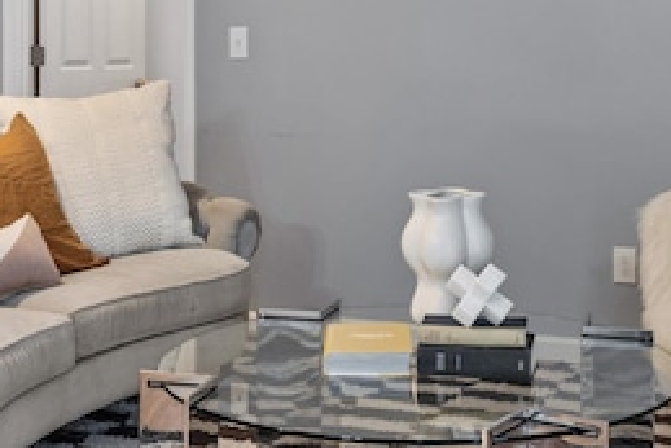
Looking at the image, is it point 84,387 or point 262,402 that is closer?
point 262,402

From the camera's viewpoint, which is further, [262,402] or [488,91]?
[488,91]

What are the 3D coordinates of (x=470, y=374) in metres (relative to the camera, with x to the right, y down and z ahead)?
(0.27, 0.29, 2.72)

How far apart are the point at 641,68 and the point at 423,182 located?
2.72ft

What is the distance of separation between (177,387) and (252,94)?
2293 millimetres

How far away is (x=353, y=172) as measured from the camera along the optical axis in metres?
4.69

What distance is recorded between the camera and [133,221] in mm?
3885

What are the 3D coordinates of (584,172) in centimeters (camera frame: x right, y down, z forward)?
(81, -17, 440)

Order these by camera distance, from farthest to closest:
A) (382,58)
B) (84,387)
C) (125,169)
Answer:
(382,58) > (125,169) > (84,387)

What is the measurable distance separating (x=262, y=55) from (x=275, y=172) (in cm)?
42

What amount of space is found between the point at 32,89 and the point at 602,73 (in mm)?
2258

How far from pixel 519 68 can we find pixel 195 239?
123 centimetres

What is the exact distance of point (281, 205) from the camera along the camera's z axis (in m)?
4.81

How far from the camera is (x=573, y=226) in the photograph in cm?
444

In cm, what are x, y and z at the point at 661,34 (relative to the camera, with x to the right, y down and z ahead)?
(103, -60, 424)

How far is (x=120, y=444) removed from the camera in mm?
3594

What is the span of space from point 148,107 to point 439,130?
1.03 meters

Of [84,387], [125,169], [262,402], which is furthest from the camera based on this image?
[125,169]

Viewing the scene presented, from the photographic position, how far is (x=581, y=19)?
434 cm

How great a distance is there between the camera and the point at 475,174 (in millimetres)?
4530

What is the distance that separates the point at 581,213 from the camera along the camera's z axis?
442 centimetres

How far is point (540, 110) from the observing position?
443 centimetres

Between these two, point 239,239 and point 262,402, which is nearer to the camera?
point 262,402
